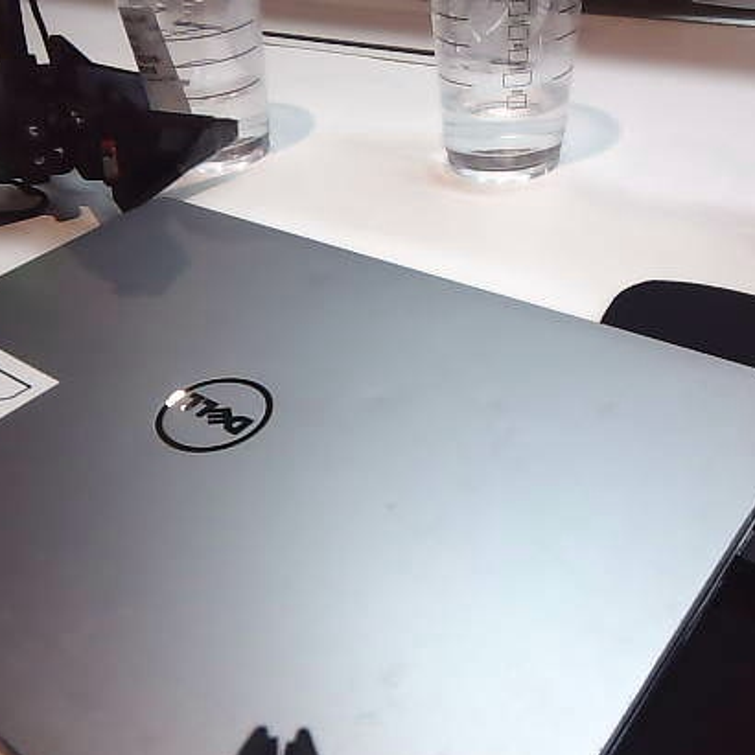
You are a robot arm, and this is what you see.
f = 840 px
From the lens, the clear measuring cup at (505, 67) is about 0.41 m away.
